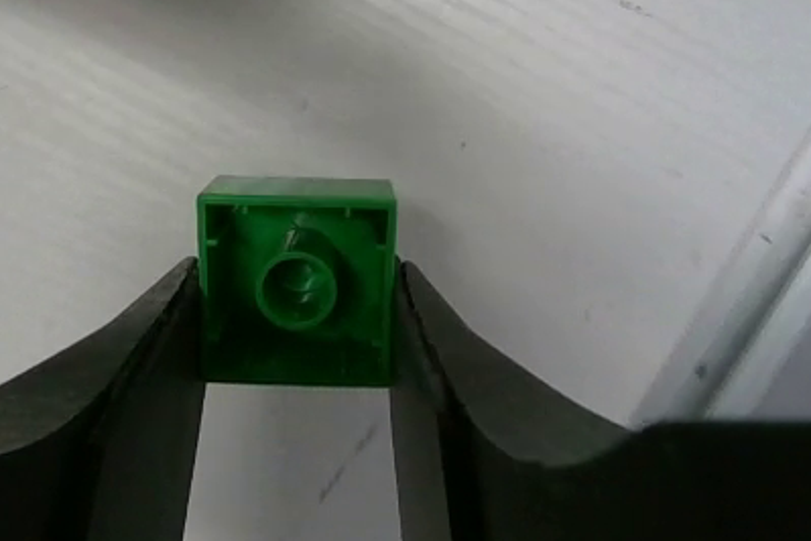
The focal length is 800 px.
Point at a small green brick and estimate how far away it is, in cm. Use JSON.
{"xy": [295, 251], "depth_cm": 13.0}
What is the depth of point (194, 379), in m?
0.128
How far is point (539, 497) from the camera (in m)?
0.045
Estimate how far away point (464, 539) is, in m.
0.065
